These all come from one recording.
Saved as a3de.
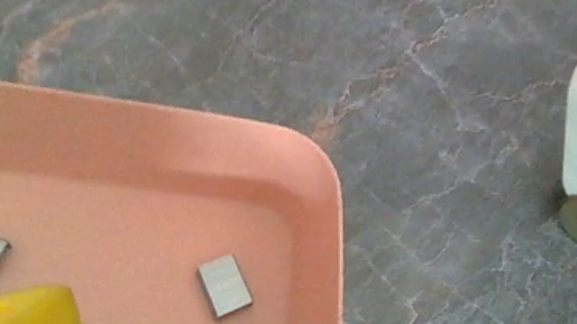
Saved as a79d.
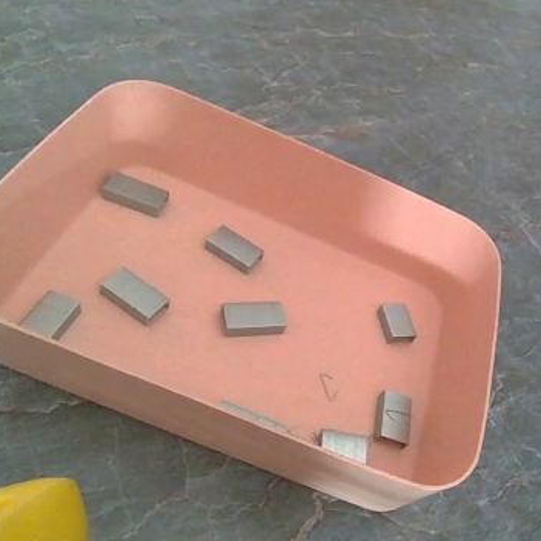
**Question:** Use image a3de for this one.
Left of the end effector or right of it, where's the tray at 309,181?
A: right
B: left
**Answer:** B: left

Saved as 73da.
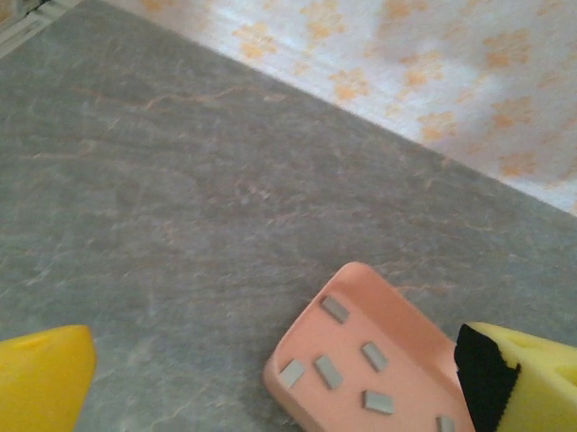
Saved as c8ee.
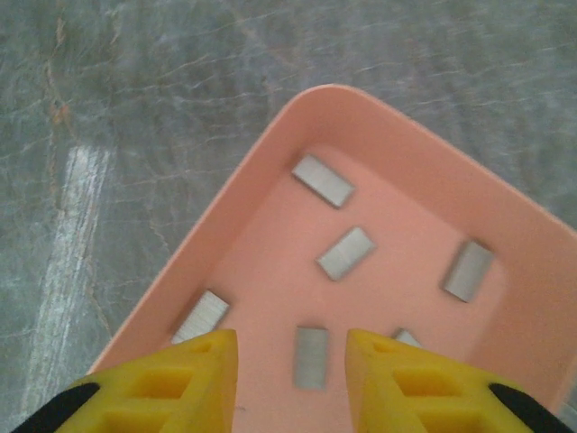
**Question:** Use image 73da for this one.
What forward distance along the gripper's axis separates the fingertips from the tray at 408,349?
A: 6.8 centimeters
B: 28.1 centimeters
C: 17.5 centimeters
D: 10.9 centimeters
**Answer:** C: 17.5 centimeters

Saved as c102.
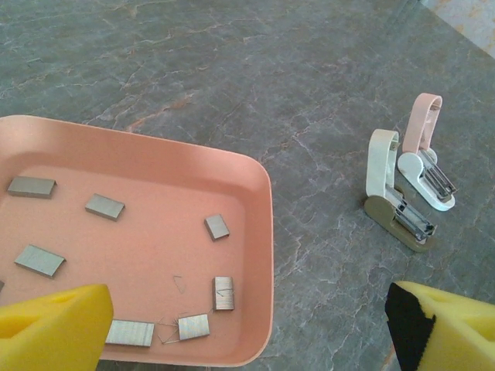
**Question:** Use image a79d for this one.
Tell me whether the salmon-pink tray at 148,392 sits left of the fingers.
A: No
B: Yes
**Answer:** B: Yes

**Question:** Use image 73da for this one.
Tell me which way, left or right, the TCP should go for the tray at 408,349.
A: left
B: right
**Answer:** B: right

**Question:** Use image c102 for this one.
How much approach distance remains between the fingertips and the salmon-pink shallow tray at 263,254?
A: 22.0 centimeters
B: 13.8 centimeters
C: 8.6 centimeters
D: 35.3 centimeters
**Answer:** C: 8.6 centimeters

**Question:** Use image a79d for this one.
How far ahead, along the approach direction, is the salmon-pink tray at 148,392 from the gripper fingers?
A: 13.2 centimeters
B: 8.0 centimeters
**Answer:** B: 8.0 centimeters

